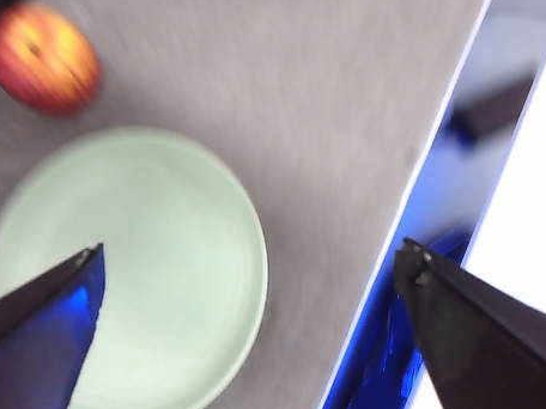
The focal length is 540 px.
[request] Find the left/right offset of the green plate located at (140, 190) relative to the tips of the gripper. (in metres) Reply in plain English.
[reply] Taken left-right from the claw, the green plate is located 0.084 m to the left.
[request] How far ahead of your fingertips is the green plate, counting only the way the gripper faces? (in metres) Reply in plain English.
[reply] The green plate lies ahead of the gripper tips, along the gripper axis, by 0.258 m.
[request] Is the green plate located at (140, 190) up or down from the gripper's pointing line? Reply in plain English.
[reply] For pointing at the green plate located at (140, 190), the required vertical shift in the gripper's own frame is down.
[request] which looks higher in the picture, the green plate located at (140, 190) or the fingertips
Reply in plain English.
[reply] In the picture, the green plate located at (140, 190) appears higher than the fingertips.
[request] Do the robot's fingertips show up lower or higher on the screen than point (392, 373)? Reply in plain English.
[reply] The robot's fingertips are higher in the 2D image.
